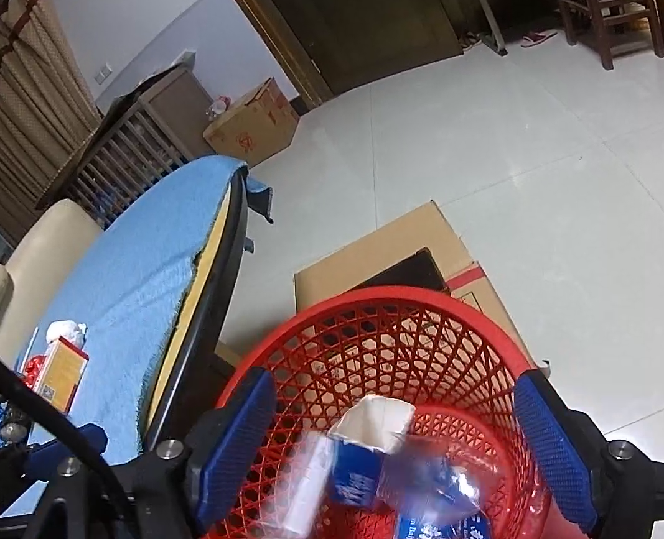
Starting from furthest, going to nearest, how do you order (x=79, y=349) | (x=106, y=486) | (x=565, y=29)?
(x=565, y=29), (x=79, y=349), (x=106, y=486)

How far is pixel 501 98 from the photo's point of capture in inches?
56.41

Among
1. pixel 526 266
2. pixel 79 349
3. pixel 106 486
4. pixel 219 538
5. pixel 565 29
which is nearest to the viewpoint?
pixel 106 486

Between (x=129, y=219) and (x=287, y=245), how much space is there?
32.99 inches

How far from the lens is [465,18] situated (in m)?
1.939

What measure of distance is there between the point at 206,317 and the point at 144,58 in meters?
2.895

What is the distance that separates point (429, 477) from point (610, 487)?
22.7cm

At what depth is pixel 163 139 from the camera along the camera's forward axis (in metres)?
2.076

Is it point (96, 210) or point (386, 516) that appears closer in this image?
point (386, 516)

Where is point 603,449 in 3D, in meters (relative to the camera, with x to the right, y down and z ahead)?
(0.058, 0.041, 0.062)

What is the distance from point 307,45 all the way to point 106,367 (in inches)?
99.47

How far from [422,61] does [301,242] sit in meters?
1.537

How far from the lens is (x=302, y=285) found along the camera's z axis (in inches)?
21.21

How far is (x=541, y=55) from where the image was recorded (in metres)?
1.515

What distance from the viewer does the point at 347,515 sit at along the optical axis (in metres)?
0.284

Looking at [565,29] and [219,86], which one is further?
[219,86]

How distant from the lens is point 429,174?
4.395ft

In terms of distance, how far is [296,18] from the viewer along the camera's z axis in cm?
214.0

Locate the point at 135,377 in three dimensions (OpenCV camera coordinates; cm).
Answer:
(-17.3, 9.2, 29.3)

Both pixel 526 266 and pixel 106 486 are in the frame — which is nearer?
pixel 106 486

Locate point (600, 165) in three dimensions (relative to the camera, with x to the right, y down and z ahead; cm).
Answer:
(79.1, -31.9, 91.3)

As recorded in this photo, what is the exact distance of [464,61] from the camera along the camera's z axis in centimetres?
190.2

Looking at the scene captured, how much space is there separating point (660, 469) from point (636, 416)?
2.237 ft
